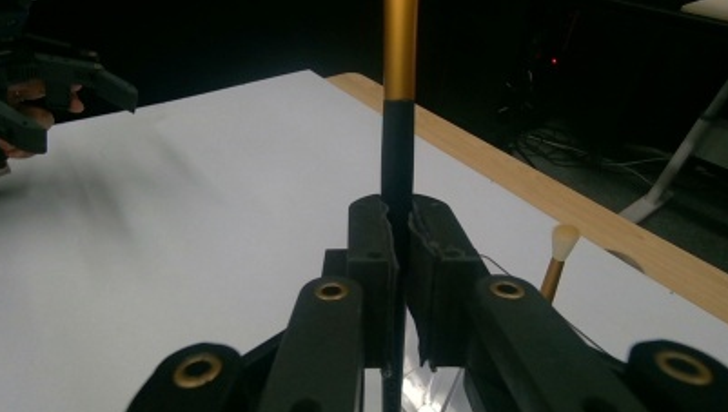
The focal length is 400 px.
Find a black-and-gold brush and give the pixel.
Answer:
[396, 122]

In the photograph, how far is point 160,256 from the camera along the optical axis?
34.2cm

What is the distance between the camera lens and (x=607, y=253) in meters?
0.381

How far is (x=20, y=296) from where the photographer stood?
300 mm

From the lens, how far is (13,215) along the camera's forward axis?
0.367 meters

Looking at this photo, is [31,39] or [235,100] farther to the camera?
[235,100]

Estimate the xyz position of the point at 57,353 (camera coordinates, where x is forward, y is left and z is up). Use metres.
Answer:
(0.269, 0.212, -0.102)

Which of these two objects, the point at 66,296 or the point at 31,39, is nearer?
the point at 66,296

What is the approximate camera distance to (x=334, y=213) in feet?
1.311

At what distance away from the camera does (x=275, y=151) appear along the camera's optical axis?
481 mm

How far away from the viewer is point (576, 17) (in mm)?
1727

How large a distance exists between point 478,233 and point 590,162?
161.1 centimetres

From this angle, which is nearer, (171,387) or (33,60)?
(171,387)

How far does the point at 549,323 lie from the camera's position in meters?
0.062

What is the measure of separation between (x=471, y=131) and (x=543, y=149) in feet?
1.203

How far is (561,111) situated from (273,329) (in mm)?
2041

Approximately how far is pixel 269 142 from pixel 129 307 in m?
0.258

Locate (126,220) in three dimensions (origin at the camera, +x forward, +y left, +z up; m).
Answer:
(0.372, 0.227, -0.014)
